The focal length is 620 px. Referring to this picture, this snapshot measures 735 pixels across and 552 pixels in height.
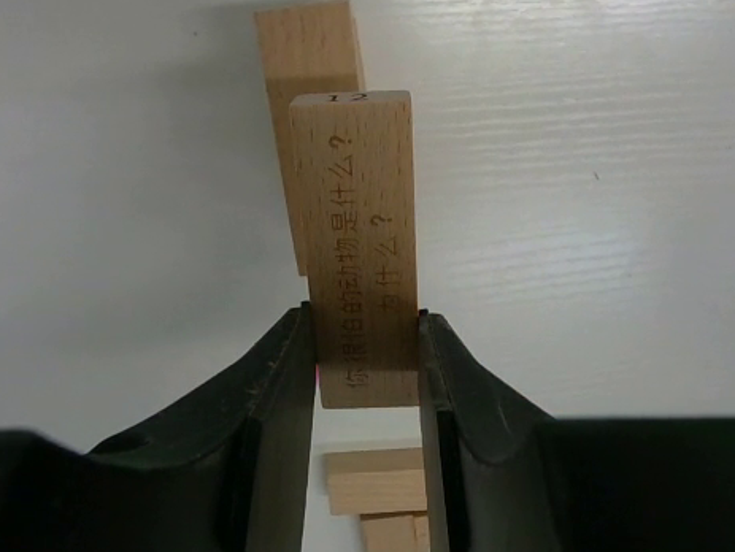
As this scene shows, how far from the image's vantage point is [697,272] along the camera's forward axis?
24.9 centimetres

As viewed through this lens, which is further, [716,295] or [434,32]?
[716,295]

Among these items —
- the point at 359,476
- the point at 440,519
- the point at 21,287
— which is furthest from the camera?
the point at 359,476

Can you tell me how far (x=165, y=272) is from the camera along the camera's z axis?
24.8 centimetres

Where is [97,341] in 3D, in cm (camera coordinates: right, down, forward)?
(-11.1, 2.7, 26.2)

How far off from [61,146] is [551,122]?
0.178 m

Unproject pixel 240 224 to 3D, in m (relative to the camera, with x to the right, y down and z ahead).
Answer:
(-0.048, -0.020, 0.239)

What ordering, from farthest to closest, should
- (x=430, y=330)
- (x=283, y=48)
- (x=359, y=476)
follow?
(x=359, y=476) > (x=283, y=48) > (x=430, y=330)

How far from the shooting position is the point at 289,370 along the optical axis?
0.359ft

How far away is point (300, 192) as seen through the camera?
5.10 inches

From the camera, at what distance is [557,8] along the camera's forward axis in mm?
204

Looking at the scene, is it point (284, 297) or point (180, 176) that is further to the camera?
point (284, 297)

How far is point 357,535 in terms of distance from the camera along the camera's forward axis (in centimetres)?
31.1

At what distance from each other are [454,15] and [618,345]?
0.154 m

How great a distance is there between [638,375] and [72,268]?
9.49 inches

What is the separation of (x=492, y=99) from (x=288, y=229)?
0.091m

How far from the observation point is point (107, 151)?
226mm

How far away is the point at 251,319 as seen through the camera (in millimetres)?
258

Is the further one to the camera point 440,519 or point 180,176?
point 180,176

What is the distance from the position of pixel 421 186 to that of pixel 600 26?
84 mm

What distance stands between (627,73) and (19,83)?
21.3cm

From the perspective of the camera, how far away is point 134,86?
0.216 metres

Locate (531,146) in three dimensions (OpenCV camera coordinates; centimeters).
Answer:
(6.1, -4.8, 22.6)
